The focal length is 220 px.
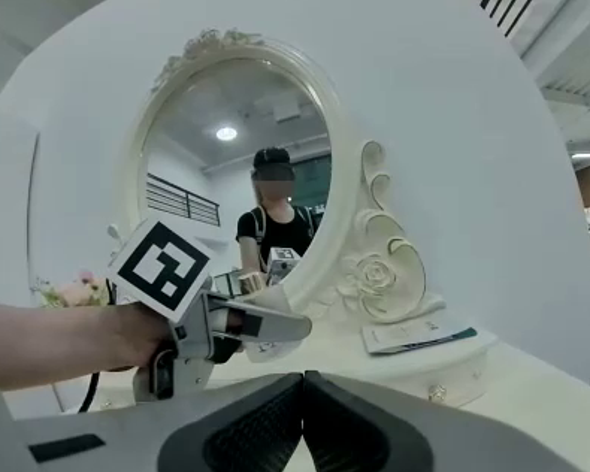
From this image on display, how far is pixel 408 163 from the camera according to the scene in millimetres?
389

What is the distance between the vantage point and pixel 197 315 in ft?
0.54

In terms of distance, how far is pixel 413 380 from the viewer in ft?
0.70

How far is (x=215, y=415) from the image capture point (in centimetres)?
5.8

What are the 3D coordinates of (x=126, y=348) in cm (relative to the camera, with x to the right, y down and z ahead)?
(-14.4, 9.1, 15.1)

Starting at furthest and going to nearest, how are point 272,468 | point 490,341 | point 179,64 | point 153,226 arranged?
point 179,64 → point 490,341 → point 153,226 → point 272,468

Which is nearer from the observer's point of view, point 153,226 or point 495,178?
point 153,226

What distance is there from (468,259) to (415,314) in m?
0.16

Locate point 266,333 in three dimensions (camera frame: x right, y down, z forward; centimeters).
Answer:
(-2.7, 9.2, 20.0)

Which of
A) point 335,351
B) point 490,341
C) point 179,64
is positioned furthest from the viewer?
point 179,64

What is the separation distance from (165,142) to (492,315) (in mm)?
823

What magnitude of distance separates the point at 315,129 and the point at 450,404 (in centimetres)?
51.5

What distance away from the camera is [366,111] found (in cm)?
40.7

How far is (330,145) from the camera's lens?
0.41 meters

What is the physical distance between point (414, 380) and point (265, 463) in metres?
0.23

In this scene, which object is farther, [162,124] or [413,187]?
[162,124]

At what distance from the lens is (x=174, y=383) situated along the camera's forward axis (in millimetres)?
159

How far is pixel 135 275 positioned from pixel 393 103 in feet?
1.67

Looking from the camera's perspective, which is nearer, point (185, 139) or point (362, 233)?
point (362, 233)

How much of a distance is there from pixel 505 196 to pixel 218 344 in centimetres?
57.5

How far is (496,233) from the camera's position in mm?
359

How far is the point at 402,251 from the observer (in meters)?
0.34

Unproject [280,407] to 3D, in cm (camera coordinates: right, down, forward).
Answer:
(-0.7, 6.8, 7.5)
